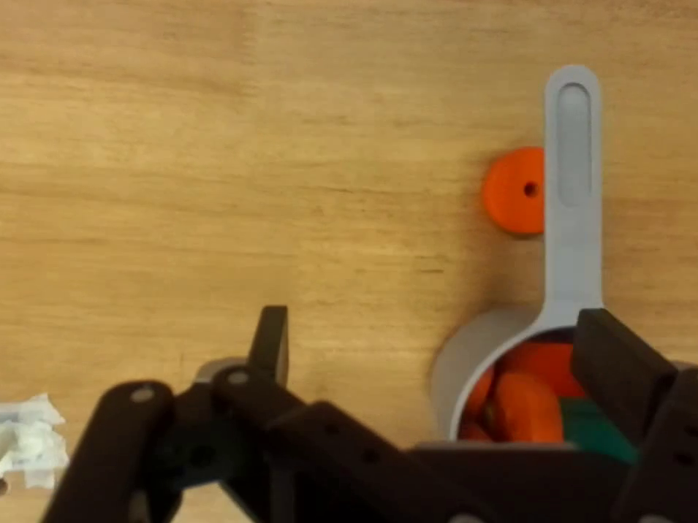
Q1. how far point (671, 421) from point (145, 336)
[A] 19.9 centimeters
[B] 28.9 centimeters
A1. [A]

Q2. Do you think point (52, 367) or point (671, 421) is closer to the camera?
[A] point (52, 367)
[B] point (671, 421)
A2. [B]

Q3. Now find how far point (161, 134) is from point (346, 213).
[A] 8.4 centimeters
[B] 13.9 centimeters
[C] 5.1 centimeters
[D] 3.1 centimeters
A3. [A]

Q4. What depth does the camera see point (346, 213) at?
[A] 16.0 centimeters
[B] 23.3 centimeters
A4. [B]

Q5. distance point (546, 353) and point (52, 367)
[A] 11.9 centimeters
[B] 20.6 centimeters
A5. [B]

